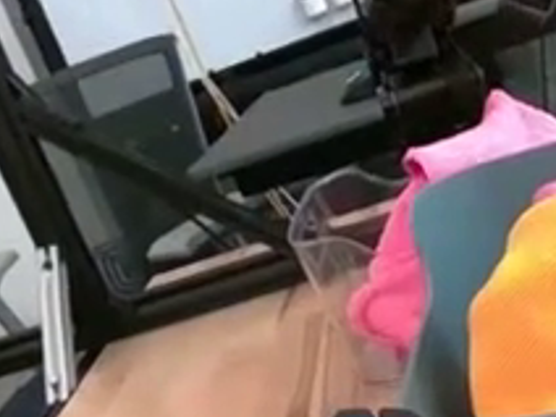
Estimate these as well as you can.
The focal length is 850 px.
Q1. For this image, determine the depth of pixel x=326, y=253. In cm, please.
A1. Roughly 60.0 cm

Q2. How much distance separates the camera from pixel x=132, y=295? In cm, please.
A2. Roughly 84.8 cm

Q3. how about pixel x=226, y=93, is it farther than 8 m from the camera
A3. No

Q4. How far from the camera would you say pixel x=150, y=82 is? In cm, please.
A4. Roughly 195.8 cm

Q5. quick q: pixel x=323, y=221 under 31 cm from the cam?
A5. No

